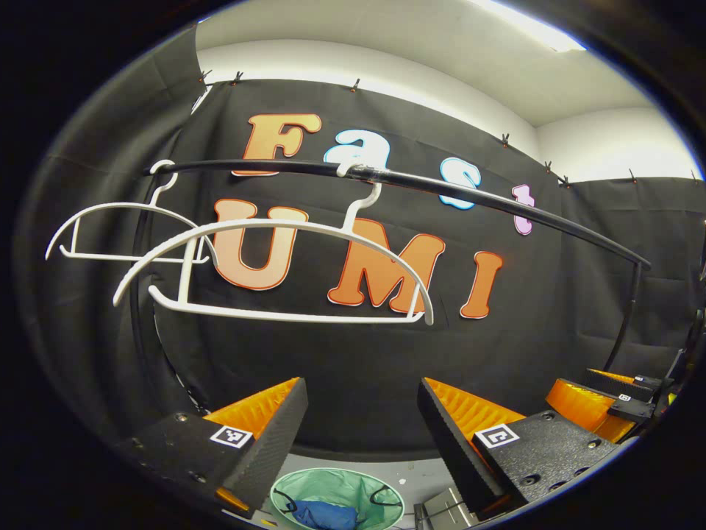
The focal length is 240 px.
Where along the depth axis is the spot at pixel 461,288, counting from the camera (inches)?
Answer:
~31.6 inches
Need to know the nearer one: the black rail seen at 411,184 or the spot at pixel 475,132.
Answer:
the black rail seen at 411,184
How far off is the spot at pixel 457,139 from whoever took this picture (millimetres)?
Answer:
~790 millimetres
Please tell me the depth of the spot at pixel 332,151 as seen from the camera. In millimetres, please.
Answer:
~710 millimetres
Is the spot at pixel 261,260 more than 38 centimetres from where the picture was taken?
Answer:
yes
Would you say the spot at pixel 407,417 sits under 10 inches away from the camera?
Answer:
no
